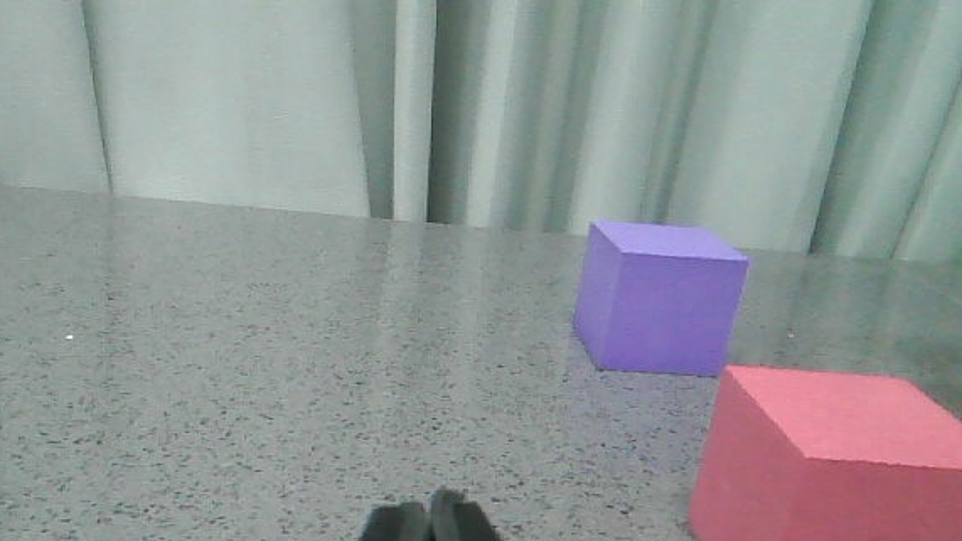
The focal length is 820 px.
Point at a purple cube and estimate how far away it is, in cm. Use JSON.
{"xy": [661, 285], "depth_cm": 38.6}
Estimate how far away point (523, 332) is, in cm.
43.9
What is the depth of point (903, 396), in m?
0.252
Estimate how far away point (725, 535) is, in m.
0.255
